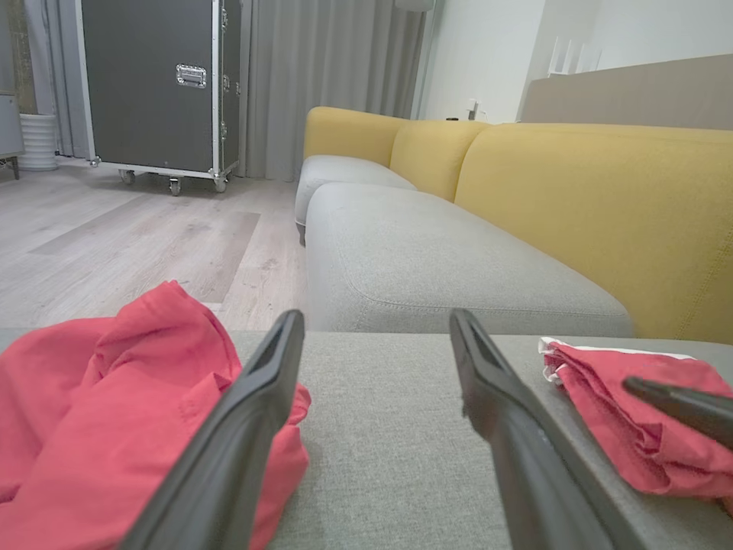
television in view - no
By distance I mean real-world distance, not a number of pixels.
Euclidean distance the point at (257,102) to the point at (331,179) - 202 centimetres
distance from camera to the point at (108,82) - 206 centimetres
